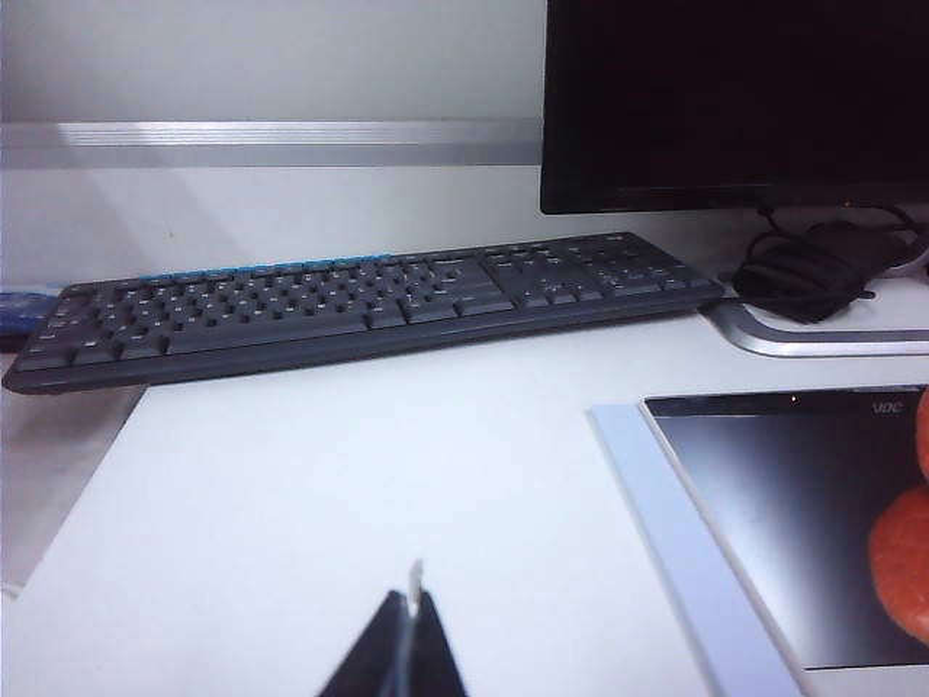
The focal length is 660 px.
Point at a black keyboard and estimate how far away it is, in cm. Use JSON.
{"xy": [176, 327], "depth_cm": 39.9}
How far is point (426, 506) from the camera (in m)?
0.288
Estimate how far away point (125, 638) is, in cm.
22.7
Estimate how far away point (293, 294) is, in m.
0.436
